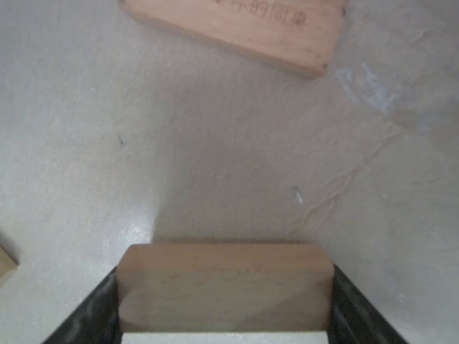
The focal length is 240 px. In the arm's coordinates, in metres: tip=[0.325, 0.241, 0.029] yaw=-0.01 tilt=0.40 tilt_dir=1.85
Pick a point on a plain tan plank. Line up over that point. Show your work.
Plain tan plank: at (223, 290)
Going straight down, the gripper lands at: (221, 283)
Error right in the picture ~ 0.002 m
Error up in the picture ~ 0.005 m (measured parallel to the ground, though from here the point appears below the landing spot)
Picture right, in the arm's axes = (cos(yaw), sin(yaw)) = (cos(-0.01), sin(-0.01)) = (1.000, -0.010)
Picture up, in the arm's axes = (-sin(yaw), cos(yaw)) = (0.010, 1.000)
Move = error right * picture right + error up * picture up = 0.002 * (1.000, -0.010) + 0.005 * (0.010, 1.000) = (0.002, 0.005) m
Goal = tip + move = (0.325, 0.241) + (0.002, 0.005) = (0.327, 0.246) m
Length of the move = sqrt(0.002**2 + 0.005**2) = 0.005 m
Lined up before the move (within 0.02 m)? 0.005 < 0.02, so yes
